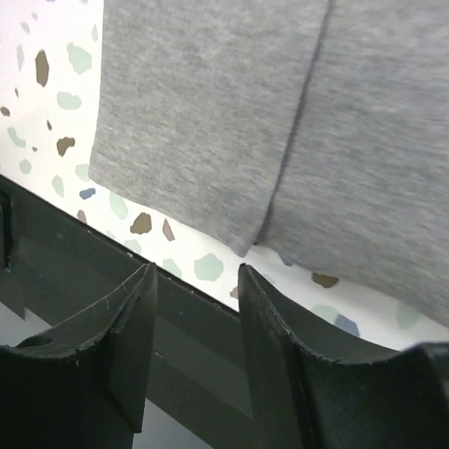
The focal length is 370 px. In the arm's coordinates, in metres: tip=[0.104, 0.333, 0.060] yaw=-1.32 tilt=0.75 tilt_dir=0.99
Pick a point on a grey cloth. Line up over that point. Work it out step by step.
Grey cloth: pixel (204, 77)
Where the gripper would land: (249, 237)
Error right in the image ≈ -0.024 m
Error up in the image ≈ 0.076 m
Image right, in the arm's axes = (cos(yaw), sin(yaw)) = (cos(-1.32), sin(-1.32)) = (0.248, -0.969)
Image up, in the arm's axes = (-sin(yaw), cos(yaw)) = (0.969, 0.248)
Move = error right × image right + error up × image up = -0.024 × (0.248, -0.969) + 0.076 × (0.969, 0.248) = (0.068, 0.042) m
Goal = tip + move = (0.104, 0.333) + (0.068, 0.042) = (0.172, 0.375) m
Distance to move = √(0.068² + 0.042²) = 0.080 m
Already lined up (within 0.02 m)? 0.080 ≥ 0.02, so no
